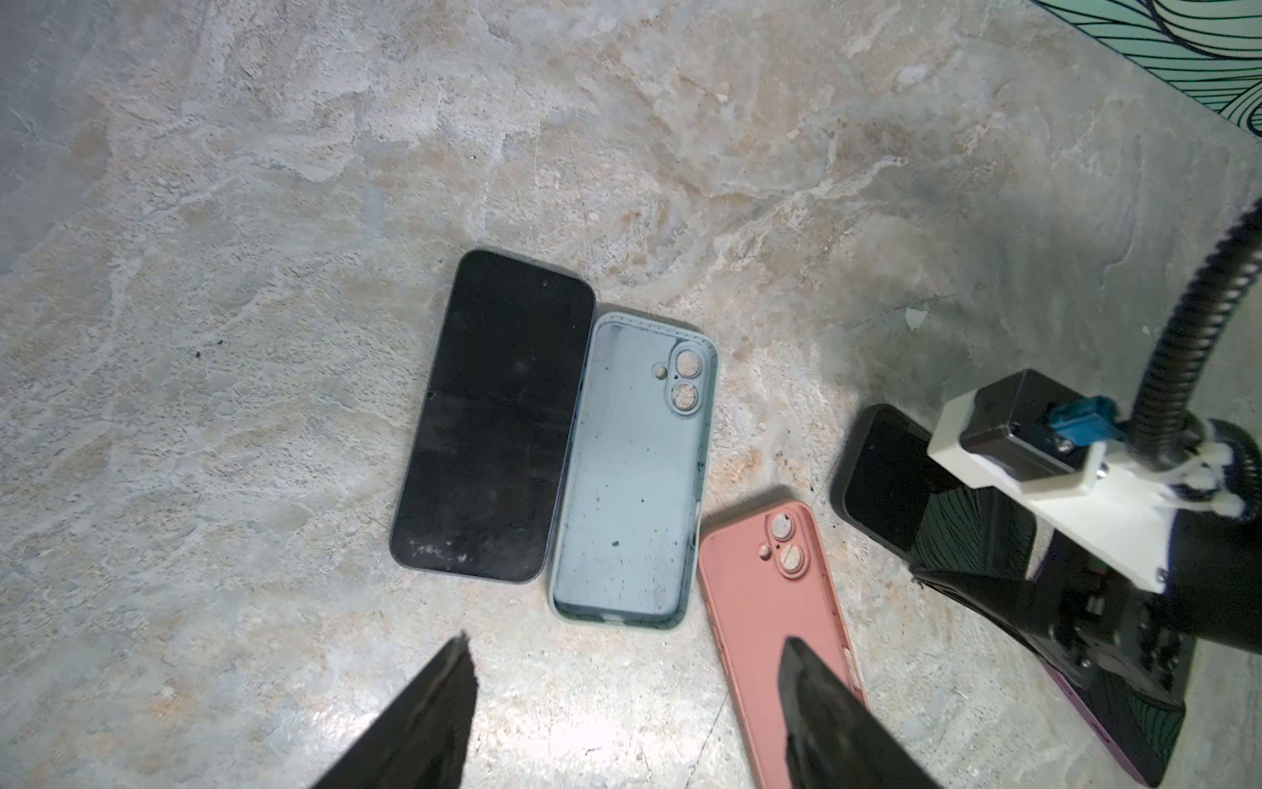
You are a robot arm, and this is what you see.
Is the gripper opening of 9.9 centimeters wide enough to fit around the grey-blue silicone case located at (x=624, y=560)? Yes.
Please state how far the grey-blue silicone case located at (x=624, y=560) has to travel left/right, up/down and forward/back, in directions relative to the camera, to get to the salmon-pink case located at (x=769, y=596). Right 8.2 centimeters / down 2.5 centimeters / forward 1.9 centimeters.
